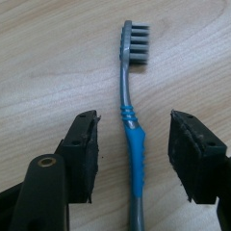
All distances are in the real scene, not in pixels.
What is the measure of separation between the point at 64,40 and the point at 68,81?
1.17 inches

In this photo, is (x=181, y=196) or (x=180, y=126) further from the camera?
(x=181, y=196)

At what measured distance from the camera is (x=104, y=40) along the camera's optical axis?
13.9cm

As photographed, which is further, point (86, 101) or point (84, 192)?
point (86, 101)

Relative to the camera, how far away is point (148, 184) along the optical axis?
0.404 ft

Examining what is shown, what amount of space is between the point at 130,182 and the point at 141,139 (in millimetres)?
28

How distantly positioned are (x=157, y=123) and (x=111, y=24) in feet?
0.241

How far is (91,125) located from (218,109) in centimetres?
8.4

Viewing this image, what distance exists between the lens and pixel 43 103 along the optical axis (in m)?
0.134

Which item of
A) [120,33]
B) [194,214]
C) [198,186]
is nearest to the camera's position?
[198,186]

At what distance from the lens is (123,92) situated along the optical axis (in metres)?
0.125

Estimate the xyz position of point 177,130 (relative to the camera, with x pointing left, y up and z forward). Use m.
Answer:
(-0.026, -0.006, 0.089)

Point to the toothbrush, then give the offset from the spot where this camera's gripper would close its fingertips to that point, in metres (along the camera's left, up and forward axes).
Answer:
(131, 139), offset (0.000, -0.007, 0.004)

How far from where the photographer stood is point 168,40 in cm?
13.8

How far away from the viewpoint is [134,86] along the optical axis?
0.133m

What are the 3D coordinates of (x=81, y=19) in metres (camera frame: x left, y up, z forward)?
(0.024, 0.066, 0.143)

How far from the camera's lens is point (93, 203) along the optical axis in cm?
12.2

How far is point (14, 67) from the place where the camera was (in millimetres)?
139
